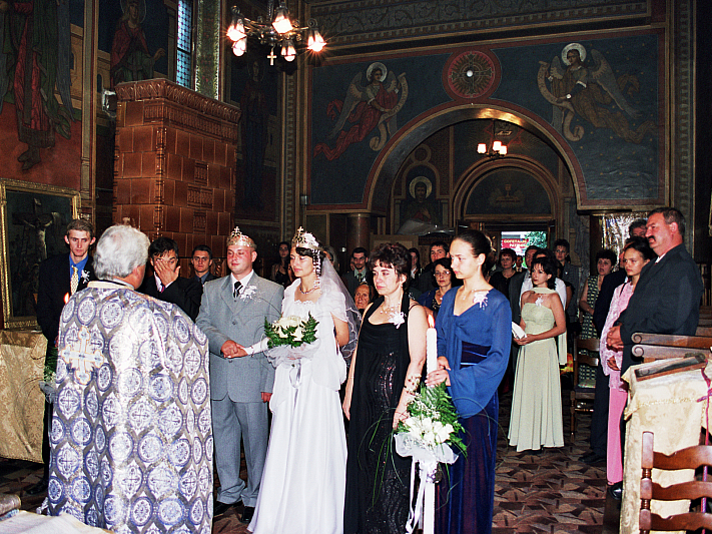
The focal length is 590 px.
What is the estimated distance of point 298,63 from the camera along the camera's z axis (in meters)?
12.7

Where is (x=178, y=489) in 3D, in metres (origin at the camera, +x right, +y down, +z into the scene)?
(-0.79, 0.99, 2.64)

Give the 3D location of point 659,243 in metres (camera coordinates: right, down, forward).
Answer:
(1.98, -0.15, 3.88)

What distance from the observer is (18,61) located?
6.47m

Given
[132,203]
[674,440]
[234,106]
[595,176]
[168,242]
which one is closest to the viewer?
[674,440]

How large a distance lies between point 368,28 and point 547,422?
30.5 feet

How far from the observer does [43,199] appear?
646cm

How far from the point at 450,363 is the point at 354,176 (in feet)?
31.3

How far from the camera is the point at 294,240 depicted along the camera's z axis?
4.02m

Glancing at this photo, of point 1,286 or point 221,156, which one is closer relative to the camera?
point 1,286

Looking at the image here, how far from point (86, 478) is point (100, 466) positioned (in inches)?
4.0

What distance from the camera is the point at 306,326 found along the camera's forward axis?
362cm

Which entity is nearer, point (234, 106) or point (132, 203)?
point (132, 203)

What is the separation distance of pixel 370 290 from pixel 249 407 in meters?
2.37

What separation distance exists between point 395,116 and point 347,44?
183cm

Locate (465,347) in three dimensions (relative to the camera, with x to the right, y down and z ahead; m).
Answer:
(0.59, 0.43, 3.19)

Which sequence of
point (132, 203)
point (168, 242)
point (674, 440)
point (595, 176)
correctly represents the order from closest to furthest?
1. point (674, 440)
2. point (168, 242)
3. point (132, 203)
4. point (595, 176)

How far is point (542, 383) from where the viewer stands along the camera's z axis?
5516 mm

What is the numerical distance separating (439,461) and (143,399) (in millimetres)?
1332

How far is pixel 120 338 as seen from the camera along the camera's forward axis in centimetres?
254

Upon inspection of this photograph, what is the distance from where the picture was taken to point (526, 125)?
1160cm

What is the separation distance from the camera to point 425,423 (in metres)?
2.57

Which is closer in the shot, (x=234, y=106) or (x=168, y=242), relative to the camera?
(x=168, y=242)
